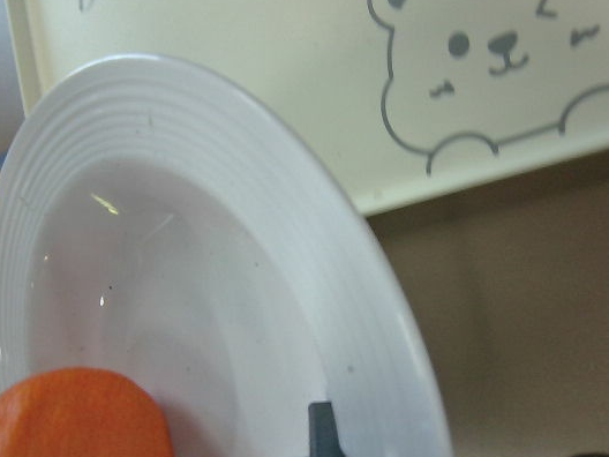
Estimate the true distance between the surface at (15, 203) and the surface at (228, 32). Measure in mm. about 150 mm
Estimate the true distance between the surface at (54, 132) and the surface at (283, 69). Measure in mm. about 133 mm
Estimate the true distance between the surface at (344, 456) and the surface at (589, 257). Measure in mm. about 143 mm
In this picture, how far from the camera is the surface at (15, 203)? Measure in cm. about 20.3 cm
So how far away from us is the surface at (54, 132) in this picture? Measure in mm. about 177 mm
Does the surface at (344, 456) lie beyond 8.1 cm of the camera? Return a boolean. true
